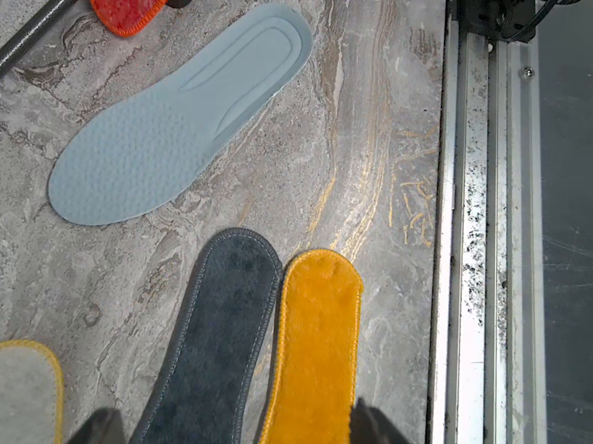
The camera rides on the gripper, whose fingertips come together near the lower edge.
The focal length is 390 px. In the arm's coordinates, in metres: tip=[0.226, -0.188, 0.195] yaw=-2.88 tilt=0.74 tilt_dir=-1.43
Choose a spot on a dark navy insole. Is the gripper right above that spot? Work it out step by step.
Dark navy insole: pixel (203, 393)
Where the gripper would land: (212, 360)
Error right in the image ≈ -0.005 m
Error up in the image ≈ -0.020 m
Image right, in the arm's axes = (cos(yaw), sin(yaw)) = (cos(-2.88), sin(-2.88)) = (-0.966, -0.259)
Image up, in the arm's axes = (-sin(yaw), cos(yaw)) = (0.259, -0.966)
Move = error right * image right + error up * image up = -0.005 * (-0.966, -0.259) + (-0.020) * (0.259, -0.966) = (0.000, 0.021) m
Goal = tip + move = (0.226, -0.188) + (0.000, 0.021) = (0.226, -0.167) m
Distance to move = sqrt(0.000^2 + 0.021^2) = 0.021 m
Lined up (within 0.02 m)? 0.021 >= 0.02, so no
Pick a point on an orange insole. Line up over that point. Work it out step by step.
Orange insole: pixel (309, 393)
Where the gripper would land: (212, 360)
Error right in the image ≈ 0.067 m
Error up in the image ≈ -0.021 m
Image right, in the arm's axes = (cos(yaw), sin(yaw)) = (cos(-2.88), sin(-2.88)) = (-0.966, -0.259)
Image up, in the arm's axes = (-sin(yaw), cos(yaw)) = (0.259, -0.966)
Move = error right * image right + error up * image up = 0.067 * (-0.966, -0.259) + (-0.021) * (0.259, -0.966) = (-0.070, 0.003) m
Goal = tip + move = (0.226, -0.188) + (-0.070, 0.003) = (0.156, -0.185) m
Distance to move = sqrt((-0.070)^2 + 0.003^2) = 0.070 m
Lined up to begin with (within 0.02 m)? 0.070 >= 0.02, so no
